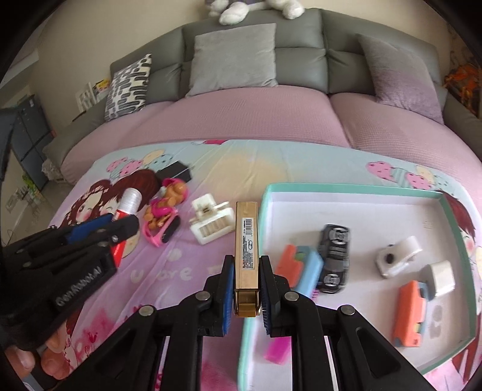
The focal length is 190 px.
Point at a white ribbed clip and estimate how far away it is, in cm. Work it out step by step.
Pixel: (211, 223)
Edge pixels: (189, 227), (230, 206)
Size in the image = √((230 - 189)² + (227 - 206)²) = 46 px
Actual size ≈ 5.1 cm
Distance = focal length · actual size / size in the image = 190 · 5.1 / 46 = 21.1 cm
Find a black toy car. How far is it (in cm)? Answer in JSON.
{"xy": [334, 256], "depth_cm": 15.3}
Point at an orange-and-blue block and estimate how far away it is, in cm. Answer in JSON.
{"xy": [301, 265], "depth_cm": 15.3}
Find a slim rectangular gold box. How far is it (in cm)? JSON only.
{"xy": [246, 250], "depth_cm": 11.3}
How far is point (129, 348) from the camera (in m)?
0.046
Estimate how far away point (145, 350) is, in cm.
4.3
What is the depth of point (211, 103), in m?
0.557
